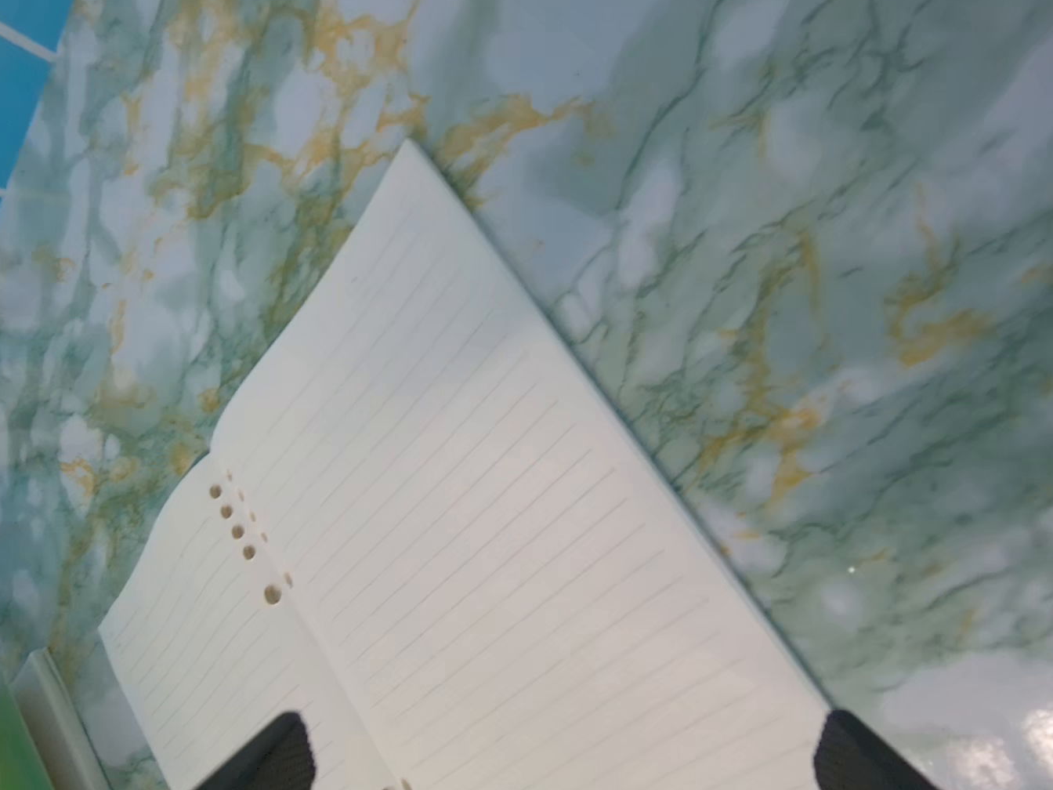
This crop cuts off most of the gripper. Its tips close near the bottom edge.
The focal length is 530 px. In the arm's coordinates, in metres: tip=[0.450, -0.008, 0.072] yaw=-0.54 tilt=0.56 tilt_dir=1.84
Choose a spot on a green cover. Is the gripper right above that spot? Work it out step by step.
Green cover: at (21, 787)
Spot straight below the gripper: (632, 618)
Error right in the image: about -0.383 m
Error up in the image: about -0.169 m
Image right, in the arm's axes = (cos(yaw), sin(yaw)) = (cos(-0.54), sin(-0.54)) = (0.858, -0.514)
Image up, in the arm's axes = (-sin(yaw), cos(yaw)) = (0.514, 0.858)
Move = error right * image right + error up * image up = -0.383 * (0.858, -0.514) + (-0.169) * (0.514, 0.858) = (-0.415, 0.052) m
Goal = tip + move = (0.450, -0.008) + (-0.415, 0.052) = (0.035, 0.044) m
Distance to move = sqrt((-0.415)^2 + 0.052^2) = 0.418 m
Lined up (within 0.02 m)? 0.418 >= 0.02, so no
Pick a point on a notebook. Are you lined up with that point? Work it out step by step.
Notebook: at (428, 564)
Spot straight below the gripper: (632, 618)
Error right in the image: about -0.069 m
Error up in the image: about 0.005 m
Image right, in the arm's axes = (cos(yaw), sin(yaw)) = (cos(-0.54), sin(-0.54)) = (0.858, -0.514)
Image up, in the arm's axes = (-sin(yaw), cos(yaw)) = (0.514, 0.858)
Move = error right * image right + error up * image up = -0.069 * (0.858, -0.514) + 0.005 * (0.514, 0.858) = (-0.057, 0.040) m
Goal = tip + move = (0.450, -0.008) + (-0.057, 0.040) = (0.393, 0.032) m
Distance to move = sqrt((-0.057)^2 + 0.040^2) = 0.070 m
Lined up (within 0.02 m)? 0.070 >= 0.02, so no
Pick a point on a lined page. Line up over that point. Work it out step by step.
Lined page: at (215, 659)
Spot straight below the gripper: (632, 618)
Error right in the image: about -0.186 m
Error up in the image: about -0.050 m
Image right, in the arm's axes = (cos(yaw), sin(yaw)) = (cos(-0.54), sin(-0.54)) = (0.858, -0.514)
Image up, in the arm's axes = (-sin(yaw), cos(yaw)) = (0.514, 0.858)
Move = error right * image right + error up * image up = -0.186 * (0.858, -0.514) + (-0.050) * (0.514, 0.858) = (-0.185, 0.053) m
Goal = tip + move = (0.450, -0.008) + (-0.185, 0.053) = (0.265, 0.045) m
Distance to move = sqrt((-0.185)^2 + 0.053^2) = 0.192 m
Already lined up (within 0.02 m)? 0.192 >= 0.02, so no
